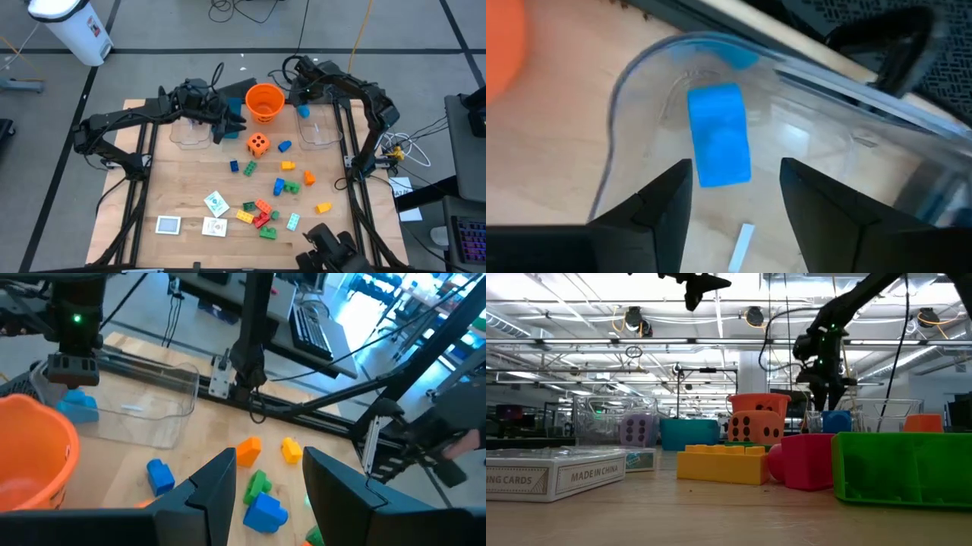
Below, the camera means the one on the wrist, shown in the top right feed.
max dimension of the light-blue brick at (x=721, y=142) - 2.2 inches
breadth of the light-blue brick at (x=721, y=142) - 1.1 inches
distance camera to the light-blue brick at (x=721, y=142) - 5.5 inches
